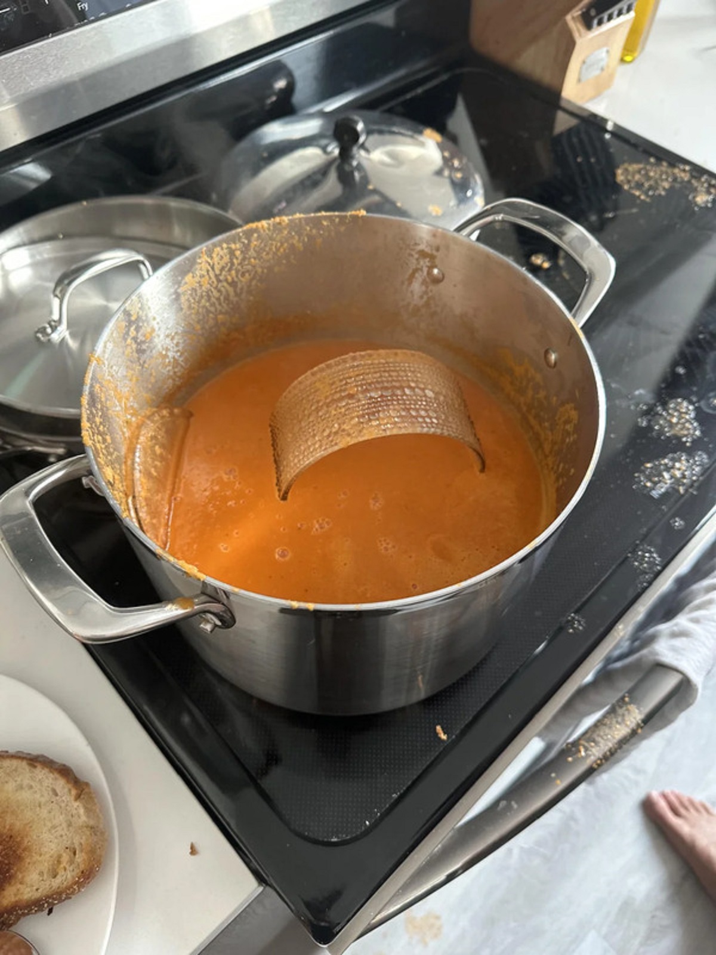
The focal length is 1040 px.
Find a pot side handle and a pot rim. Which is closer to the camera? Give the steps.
Pot side handle: at (561, 237), depth ≈ 67.2 cm
Pot rim: at (414, 599), depth ≈ 48.4 cm
Depths: 48.4 < 67.2
Closer to the camera: pot rim
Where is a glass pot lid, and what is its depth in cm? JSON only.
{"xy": [348, 170], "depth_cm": 82.1}
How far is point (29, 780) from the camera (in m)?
0.56
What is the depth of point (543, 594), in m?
0.65
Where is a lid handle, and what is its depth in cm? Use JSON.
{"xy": [77, 279], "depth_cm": 67.9}
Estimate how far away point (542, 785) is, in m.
0.65
